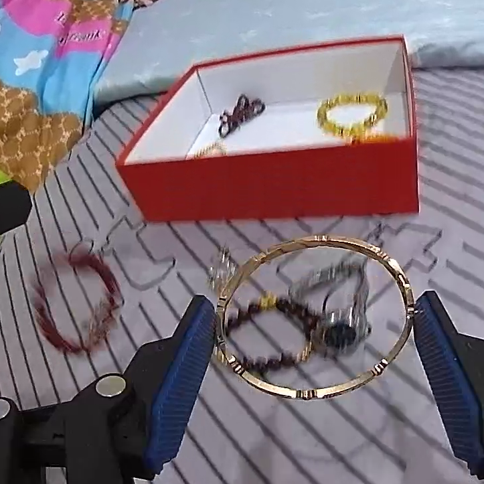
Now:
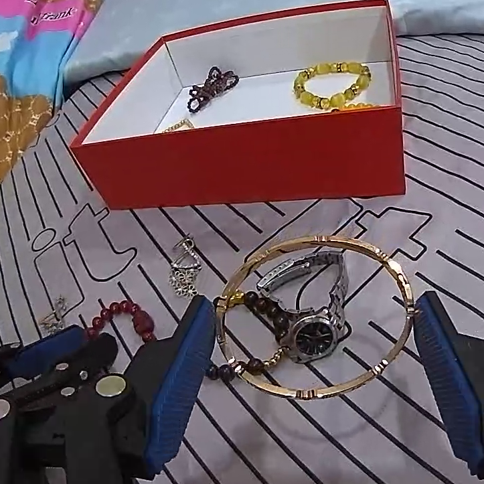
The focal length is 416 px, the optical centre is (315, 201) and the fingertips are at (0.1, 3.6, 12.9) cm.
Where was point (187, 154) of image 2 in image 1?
[220, 175]
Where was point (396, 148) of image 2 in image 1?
[411, 172]
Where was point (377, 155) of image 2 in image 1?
[393, 178]
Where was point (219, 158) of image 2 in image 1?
[250, 179]
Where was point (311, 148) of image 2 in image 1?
[334, 171]
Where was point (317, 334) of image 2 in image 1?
[342, 333]
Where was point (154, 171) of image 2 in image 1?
[189, 189]
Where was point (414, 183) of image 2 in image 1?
[427, 204]
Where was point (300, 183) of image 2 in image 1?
[324, 202]
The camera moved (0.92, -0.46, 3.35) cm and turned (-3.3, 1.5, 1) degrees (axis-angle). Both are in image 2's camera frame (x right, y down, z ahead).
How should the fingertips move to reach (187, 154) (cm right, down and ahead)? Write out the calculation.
Match in image 1: (220, 175)
Lens distortion: too large to triangulate
Estimated depth ≈ 25.0 cm
Right of the camera ≈ -8.0 cm
Down from the camera ≈ -3.0 cm
Offset = (right, down, depth) − fingertips = (-8.0, -3.0, 25.0) − (0.1, 3.6, 12.9) = (-8.1, -6.6, 12.1) cm
Would the fingertips close on that exact spot? no
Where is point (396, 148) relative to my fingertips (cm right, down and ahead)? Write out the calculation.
Match in image 1: (411, 172)
Lens distortion: small
With the camera's turn undone = (411, 172) rotated by (3.3, -1.5, -1) degrees = (399, 146)
Shift in x = 399 − 396 = 3 px, too small to triangulate
Estimated depth ≈ 23.2 cm
Right of the camera = (x − centre x) × depth / focal length = (396 − 315) × 23.2 / 416 = 4.5 cm
Down from the camera = (y − centre y) × depth / focal length = (148 − 201) × 23.2 / 416 = -3.0 cm
Offset = (right, down, depth) − fingertips = (4.5, -3.0, 23.2) − (0.1, 3.6, 12.9) = (4.4, -6.6, 10.3) cm
Would the fingertips close on that exact spot? no
